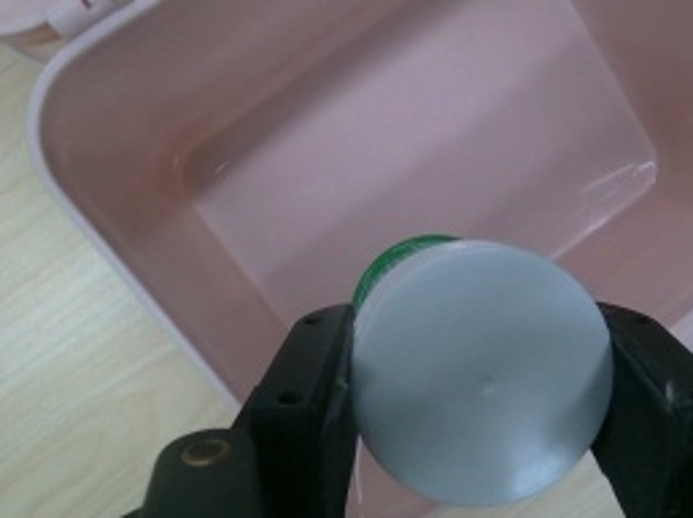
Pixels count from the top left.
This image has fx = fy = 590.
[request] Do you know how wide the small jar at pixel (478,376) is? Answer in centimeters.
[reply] about 3.9 centimeters
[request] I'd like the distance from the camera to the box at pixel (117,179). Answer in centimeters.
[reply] about 18.7 centimeters
